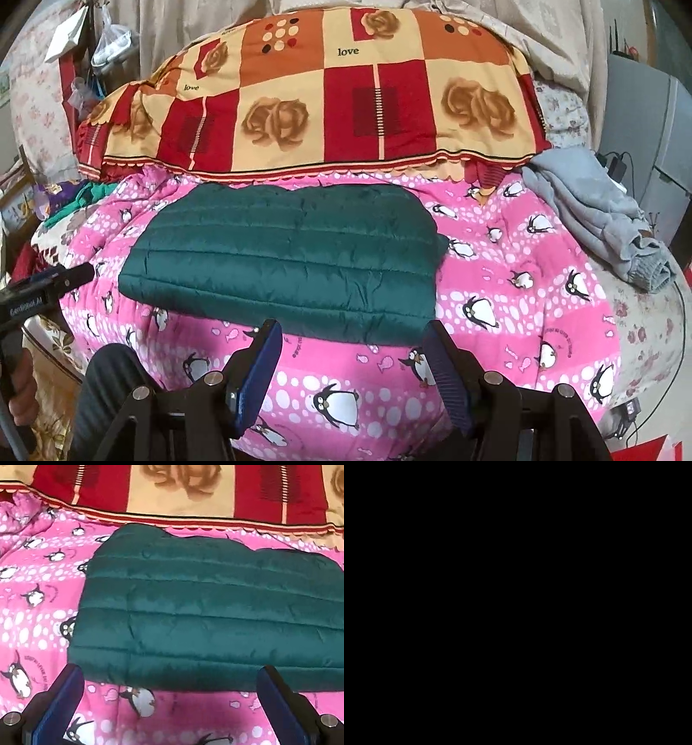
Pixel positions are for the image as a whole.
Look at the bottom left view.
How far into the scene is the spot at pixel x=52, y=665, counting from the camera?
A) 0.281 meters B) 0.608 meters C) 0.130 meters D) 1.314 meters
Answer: A
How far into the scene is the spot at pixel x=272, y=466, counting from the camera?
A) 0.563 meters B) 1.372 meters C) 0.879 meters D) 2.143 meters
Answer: A
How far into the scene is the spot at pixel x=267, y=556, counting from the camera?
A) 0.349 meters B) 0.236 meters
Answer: A
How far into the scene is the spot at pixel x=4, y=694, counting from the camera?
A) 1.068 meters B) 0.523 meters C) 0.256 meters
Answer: C
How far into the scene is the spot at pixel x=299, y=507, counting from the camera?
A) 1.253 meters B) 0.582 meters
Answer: B
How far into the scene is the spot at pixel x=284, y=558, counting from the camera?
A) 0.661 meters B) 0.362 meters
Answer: B
